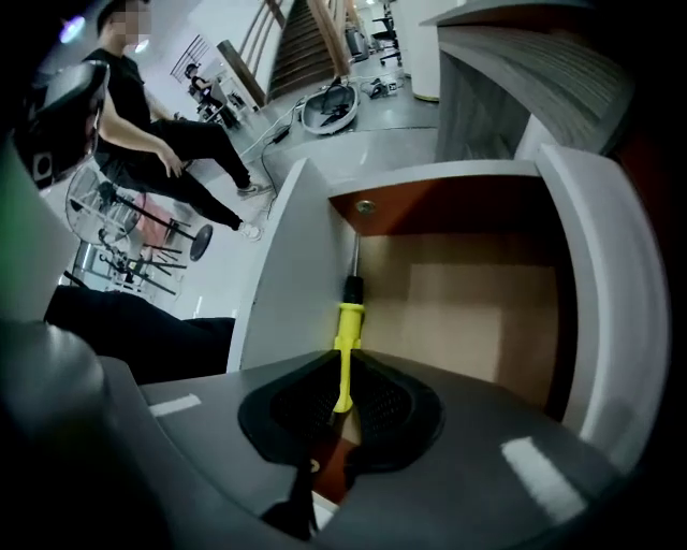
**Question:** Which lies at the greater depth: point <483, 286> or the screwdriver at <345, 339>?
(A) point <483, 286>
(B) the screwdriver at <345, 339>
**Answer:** (B)

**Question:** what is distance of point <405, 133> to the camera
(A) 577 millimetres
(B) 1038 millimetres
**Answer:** (A)

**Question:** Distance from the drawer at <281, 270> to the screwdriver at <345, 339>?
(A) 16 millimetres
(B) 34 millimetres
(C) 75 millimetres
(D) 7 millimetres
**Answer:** (C)

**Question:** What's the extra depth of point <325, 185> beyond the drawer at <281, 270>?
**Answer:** 25 millimetres

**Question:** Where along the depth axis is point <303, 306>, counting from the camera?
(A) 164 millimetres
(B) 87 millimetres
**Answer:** (B)

